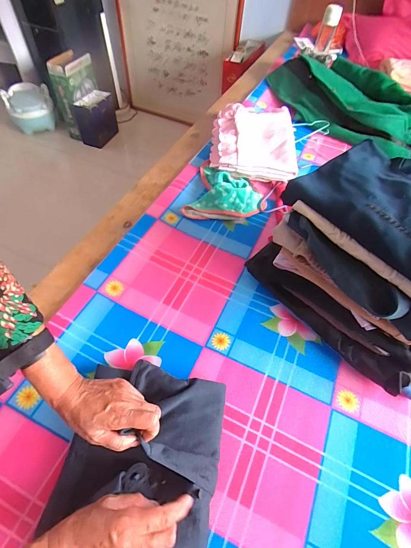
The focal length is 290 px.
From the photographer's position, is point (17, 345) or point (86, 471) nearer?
point (17, 345)

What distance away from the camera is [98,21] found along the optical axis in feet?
6.967

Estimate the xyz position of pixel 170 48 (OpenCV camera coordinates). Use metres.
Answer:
(-0.239, -1.527, 1.974)

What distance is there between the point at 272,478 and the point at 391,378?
26.1 centimetres

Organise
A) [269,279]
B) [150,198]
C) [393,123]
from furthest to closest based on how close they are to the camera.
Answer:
[393,123], [150,198], [269,279]

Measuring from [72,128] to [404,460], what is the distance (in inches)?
92.02

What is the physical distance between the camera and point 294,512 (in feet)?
1.401

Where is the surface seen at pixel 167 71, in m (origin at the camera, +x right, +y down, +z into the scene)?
(-0.262, -1.405, 2.019)

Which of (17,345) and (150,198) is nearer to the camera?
(17,345)

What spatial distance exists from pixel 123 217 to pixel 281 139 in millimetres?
537

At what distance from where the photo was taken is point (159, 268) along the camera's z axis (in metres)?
0.660

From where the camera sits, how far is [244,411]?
50.2 cm

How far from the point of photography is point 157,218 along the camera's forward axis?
732mm

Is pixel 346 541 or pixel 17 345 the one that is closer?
pixel 17 345

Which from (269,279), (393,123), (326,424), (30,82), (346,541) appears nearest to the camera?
(346,541)

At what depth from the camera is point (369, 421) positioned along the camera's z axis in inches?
19.77

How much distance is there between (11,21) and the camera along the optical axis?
2015mm

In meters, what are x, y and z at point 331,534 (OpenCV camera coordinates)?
(0.179, 0.369, 0.413)

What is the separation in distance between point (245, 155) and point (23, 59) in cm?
222.4

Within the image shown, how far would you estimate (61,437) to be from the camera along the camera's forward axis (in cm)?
46.3

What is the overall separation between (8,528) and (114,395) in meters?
0.232

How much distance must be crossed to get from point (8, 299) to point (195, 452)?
332 mm

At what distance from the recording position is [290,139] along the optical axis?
35.07 inches
